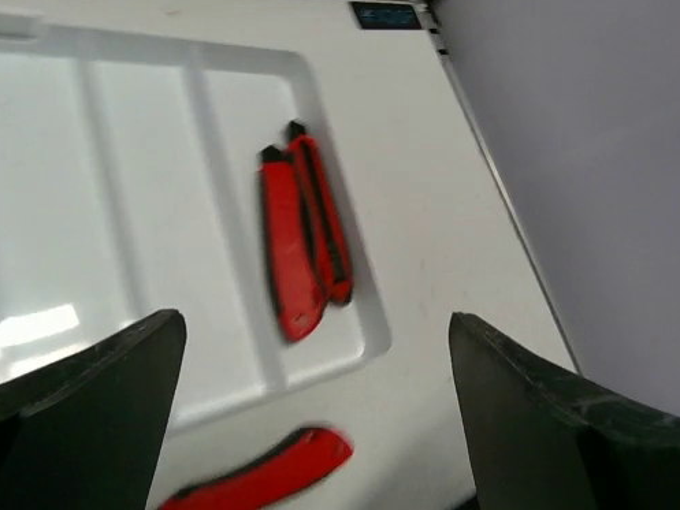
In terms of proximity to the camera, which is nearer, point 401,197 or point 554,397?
point 554,397

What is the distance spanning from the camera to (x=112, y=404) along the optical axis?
0.105m

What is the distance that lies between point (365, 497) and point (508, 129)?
18.39 inches

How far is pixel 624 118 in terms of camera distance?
0.566 m

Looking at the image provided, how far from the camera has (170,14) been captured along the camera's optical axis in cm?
42.1

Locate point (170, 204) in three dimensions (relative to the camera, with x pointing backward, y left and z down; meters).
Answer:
(-0.377, 0.119, -0.036)

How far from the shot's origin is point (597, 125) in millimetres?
588

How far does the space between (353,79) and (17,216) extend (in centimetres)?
32.8

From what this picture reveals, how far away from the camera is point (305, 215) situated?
416mm

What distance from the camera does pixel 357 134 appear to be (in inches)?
19.99

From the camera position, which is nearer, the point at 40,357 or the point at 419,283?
the point at 40,357

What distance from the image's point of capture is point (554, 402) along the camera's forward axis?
8.4cm

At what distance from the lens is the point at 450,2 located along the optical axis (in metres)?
0.673

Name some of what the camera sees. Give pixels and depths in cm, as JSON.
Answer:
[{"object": "tray", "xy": [43, 204], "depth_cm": 32.8}]

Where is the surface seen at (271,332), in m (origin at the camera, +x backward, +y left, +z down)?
(-0.396, 0.050, 0.058)

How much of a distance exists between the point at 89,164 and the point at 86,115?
36mm

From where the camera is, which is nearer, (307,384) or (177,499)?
(177,499)

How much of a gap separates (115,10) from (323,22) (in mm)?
205
